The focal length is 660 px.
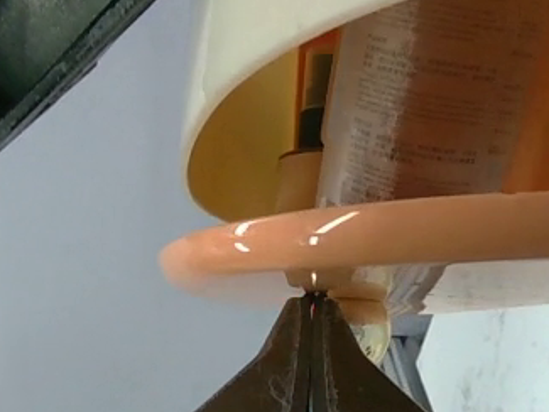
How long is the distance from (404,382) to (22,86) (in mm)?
593

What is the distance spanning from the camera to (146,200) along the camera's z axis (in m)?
0.592

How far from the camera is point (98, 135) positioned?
55.2 cm

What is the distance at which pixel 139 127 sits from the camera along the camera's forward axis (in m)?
0.552

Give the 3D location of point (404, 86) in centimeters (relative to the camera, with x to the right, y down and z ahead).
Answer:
(2.4, -2.2, 12.0)

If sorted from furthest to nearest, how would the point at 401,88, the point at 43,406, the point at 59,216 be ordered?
the point at 43,406
the point at 59,216
the point at 401,88

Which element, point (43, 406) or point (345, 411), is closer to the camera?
point (345, 411)

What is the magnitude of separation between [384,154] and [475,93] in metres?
0.020

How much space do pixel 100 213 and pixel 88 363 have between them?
0.624 ft

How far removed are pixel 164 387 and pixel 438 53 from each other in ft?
2.188

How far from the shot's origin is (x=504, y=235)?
7.6cm

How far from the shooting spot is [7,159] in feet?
1.829

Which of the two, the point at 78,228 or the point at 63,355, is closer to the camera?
the point at 78,228

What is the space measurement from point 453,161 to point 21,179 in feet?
1.673

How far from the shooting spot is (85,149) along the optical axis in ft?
1.830

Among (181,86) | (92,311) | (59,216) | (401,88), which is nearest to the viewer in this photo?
(401,88)

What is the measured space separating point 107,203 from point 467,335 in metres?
0.330

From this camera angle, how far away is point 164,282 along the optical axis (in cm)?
64.6

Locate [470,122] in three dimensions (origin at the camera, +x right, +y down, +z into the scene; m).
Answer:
(0.036, -0.015, 0.118)

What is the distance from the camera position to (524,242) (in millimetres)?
75

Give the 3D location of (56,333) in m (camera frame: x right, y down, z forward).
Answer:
(-0.215, 0.126, 0.668)

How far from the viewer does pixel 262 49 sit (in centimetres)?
10.7

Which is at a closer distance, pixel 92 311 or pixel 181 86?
pixel 181 86
